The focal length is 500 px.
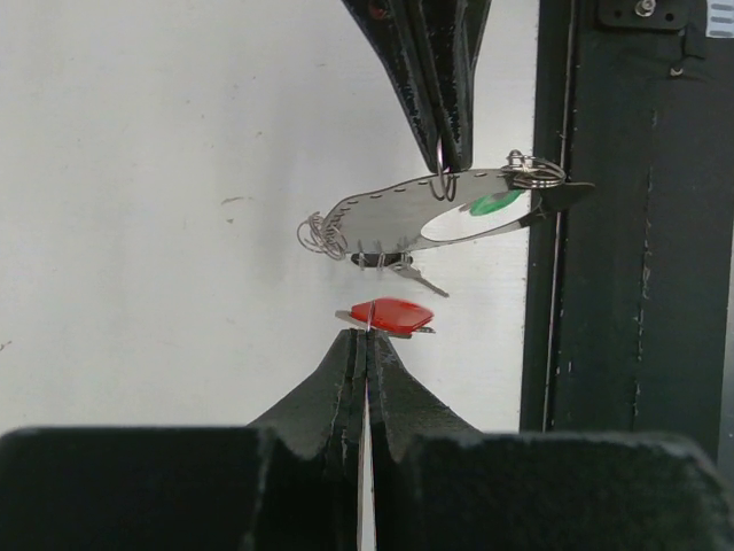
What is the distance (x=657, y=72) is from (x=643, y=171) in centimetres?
7.8

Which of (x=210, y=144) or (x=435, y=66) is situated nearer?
(x=435, y=66)

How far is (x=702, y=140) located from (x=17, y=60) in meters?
0.548

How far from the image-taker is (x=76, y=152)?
39.9 centimetres

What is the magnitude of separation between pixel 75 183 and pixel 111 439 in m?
0.432

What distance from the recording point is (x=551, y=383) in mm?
382

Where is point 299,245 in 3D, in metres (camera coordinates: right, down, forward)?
(-0.052, -0.024, 0.390)

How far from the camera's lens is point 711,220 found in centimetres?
38.0

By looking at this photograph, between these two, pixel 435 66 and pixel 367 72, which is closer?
pixel 435 66

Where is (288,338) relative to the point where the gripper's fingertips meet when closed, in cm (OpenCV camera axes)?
(-6.1, 2.9, 24.0)

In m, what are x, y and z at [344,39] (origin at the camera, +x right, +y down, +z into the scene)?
(-0.018, -0.185, 0.392)

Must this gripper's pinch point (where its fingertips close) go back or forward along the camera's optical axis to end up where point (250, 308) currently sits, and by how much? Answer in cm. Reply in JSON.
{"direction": "forward", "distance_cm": 24.1}

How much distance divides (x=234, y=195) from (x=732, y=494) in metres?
0.449

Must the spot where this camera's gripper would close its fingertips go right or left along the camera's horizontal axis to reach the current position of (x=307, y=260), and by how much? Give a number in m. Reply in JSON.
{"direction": "left", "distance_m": 0.046}

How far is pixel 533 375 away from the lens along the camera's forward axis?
0.384 m

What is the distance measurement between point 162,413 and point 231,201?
175mm

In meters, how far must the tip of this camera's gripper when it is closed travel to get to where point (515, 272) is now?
0.261

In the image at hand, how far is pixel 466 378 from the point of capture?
382mm

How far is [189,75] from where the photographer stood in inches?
15.62

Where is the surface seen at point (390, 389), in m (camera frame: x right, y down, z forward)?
(0.005, 0.022, 0.096)

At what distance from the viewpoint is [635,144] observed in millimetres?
384

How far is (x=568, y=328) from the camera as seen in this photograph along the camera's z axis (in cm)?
38.3

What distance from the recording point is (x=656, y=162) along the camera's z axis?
38.2cm

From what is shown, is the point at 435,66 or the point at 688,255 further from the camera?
the point at 688,255

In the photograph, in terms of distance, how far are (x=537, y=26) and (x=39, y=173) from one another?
413 mm
